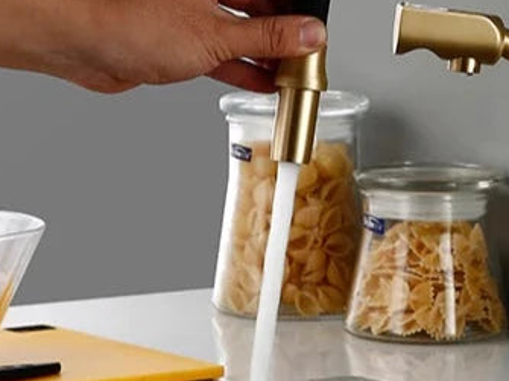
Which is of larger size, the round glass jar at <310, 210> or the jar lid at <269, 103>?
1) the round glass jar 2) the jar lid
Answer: 1) the round glass jar
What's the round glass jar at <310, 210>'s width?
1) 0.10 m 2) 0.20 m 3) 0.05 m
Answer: 1) 0.10 m
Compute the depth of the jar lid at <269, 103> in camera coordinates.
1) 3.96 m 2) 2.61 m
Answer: 2) 2.61 m
